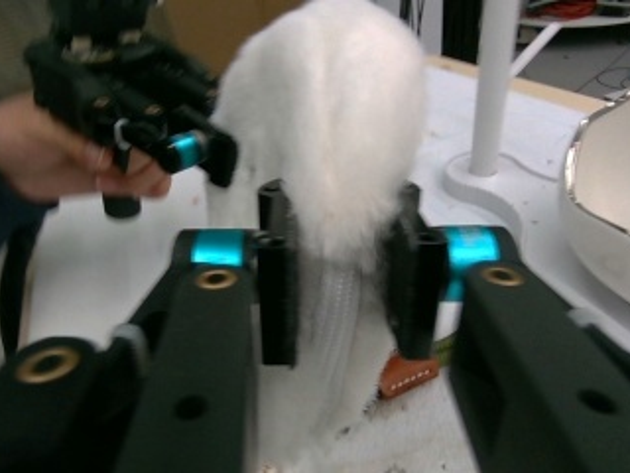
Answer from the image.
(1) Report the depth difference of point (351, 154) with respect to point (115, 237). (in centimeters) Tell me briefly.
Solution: Approximately -27.4 centimeters.
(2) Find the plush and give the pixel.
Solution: (327, 119)
